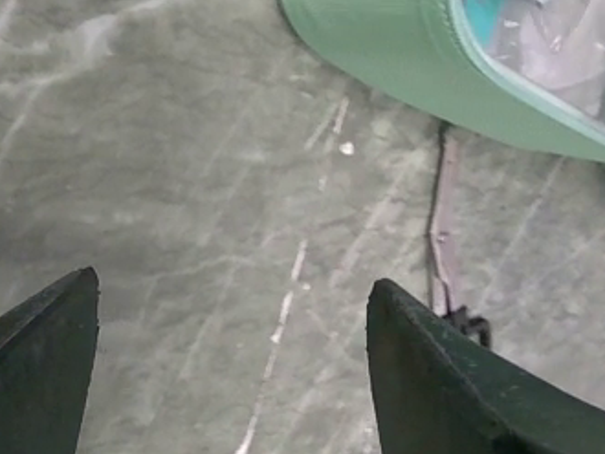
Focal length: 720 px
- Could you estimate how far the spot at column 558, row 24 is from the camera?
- 34.1 cm
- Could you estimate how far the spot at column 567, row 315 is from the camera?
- 46.1 cm
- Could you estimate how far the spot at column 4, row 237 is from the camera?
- 21.9 cm
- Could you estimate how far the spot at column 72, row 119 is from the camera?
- 22.4 cm
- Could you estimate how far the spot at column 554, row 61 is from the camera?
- 34.4 cm
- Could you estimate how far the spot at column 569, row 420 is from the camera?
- 8.0 cm
